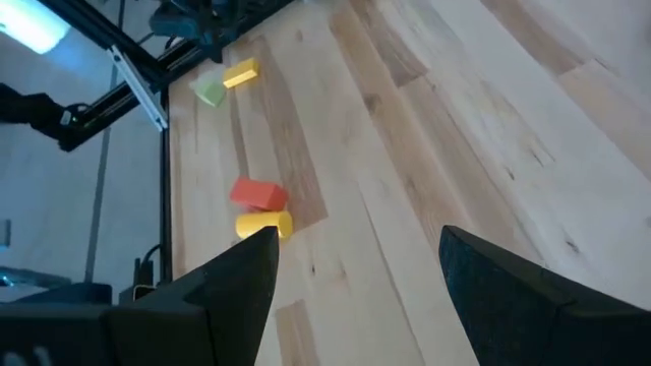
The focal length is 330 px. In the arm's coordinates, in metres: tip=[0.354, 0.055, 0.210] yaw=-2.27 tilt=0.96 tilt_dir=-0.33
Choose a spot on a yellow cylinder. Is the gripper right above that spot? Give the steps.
Yellow cylinder: pixel (251, 222)
Spot straight below the gripper: (459, 318)
Gap right in the image ~ -0.203 m
Gap up in the image ~ 0.111 m
Image right, in the arm's axes = (cos(yaw), sin(yaw)) = (cos(-2.27), sin(-2.27)) = (-0.644, -0.765)
Image up, in the arm's axes = (-sin(yaw), cos(yaw)) = (0.765, -0.644)
Move = gap right * image right + gap up * image up = -0.203 * (-0.644, -0.765) + 0.111 * (0.765, -0.644) = (0.216, 0.084) m
New position = tip + move = (0.354, 0.055) + (0.216, 0.084) = (0.570, 0.139) m
Distance to move = sqrt(0.216**2 + 0.084**2) = 0.232 m
Lined up (within 0.02 m)? 0.232 >= 0.02, so no
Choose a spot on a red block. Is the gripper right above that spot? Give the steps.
Red block: pixel (258, 194)
Spot straight below the gripper: (459, 318)
Gap right in the image ~ -0.193 m
Gap up in the image ~ 0.142 m
Image right, in the arm's axes = (cos(yaw), sin(yaw)) = (cos(-2.27), sin(-2.27)) = (-0.644, -0.765)
Image up, in the arm's axes = (-sin(yaw), cos(yaw)) = (0.765, -0.644)
Move = gap right * image right + gap up * image up = -0.193 * (-0.644, -0.765) + 0.142 * (0.765, -0.644) = (0.233, 0.056) m
New position = tip + move = (0.354, 0.055) + (0.233, 0.056) = (0.587, 0.111) m
Distance to move = sqrt(0.233**2 + 0.056**2) = 0.240 m
Lined up (within 0.02 m)? 0.240 >= 0.02, so no
